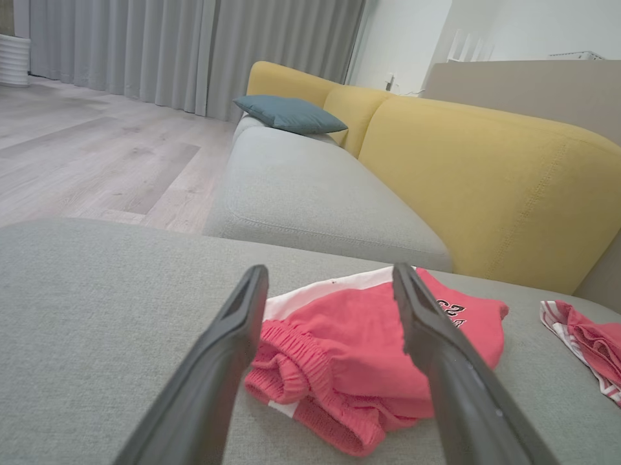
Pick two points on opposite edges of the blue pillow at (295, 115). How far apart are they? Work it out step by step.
True size ≈ 65.2 cm
Opposite edges: (233, 101), (347, 127)
Apparent size = √((347 - 233)² + (127 - 101)²) = 117 px
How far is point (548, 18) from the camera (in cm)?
131.0
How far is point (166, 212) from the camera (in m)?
1.227
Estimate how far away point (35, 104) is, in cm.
207.1
